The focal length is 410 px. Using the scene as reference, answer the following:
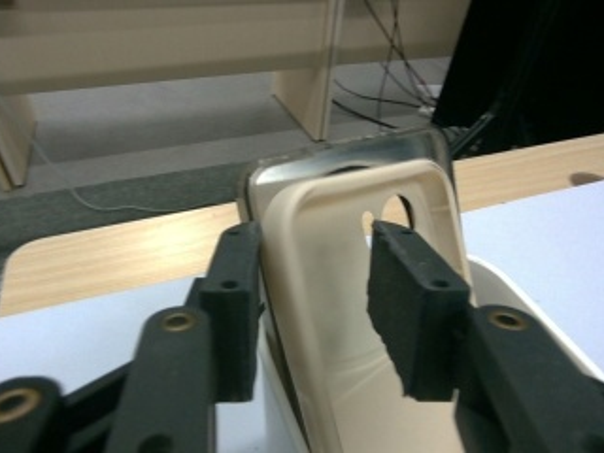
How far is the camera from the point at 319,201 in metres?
0.107

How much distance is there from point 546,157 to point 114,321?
474mm

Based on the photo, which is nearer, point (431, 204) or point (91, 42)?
point (431, 204)

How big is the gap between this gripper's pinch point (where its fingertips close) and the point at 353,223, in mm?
14

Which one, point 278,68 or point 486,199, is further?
point 278,68

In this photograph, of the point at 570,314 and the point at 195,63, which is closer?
the point at 570,314

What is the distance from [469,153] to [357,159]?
1.530 meters

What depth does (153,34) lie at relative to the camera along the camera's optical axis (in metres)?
1.299

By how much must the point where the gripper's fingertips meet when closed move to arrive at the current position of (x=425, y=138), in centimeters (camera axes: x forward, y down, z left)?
(3.0, -3.8, -3.8)

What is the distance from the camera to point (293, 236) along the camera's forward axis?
0.317 ft

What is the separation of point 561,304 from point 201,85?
2.214 meters

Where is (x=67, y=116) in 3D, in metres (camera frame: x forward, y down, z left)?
(1.859, -0.518, 1.101)

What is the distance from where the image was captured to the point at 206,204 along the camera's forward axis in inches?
55.84

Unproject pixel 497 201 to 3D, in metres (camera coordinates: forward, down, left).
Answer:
(0.403, -0.025, -0.188)

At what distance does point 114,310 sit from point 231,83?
7.128 feet

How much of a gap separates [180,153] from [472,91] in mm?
1121

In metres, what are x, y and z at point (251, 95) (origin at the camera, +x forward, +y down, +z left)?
(2.138, -0.688, 0.264)

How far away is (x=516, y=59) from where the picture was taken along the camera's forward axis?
4.231ft

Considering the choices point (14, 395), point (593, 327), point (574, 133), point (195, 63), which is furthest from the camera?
point (195, 63)

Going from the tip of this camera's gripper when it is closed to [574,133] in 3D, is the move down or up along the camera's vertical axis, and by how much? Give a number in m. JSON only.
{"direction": "up", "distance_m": 0.285}

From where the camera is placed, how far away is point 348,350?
0.372 ft

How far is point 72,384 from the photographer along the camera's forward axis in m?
0.214

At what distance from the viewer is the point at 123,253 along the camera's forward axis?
0.322 m

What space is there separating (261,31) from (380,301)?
4.918ft

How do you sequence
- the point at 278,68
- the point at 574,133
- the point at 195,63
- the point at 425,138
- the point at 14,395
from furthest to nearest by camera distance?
the point at 278,68, the point at 195,63, the point at 574,133, the point at 425,138, the point at 14,395

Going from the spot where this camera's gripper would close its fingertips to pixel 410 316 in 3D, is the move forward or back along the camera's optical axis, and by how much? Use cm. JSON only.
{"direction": "back", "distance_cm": 3.4}

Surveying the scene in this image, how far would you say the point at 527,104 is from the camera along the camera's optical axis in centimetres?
133.8
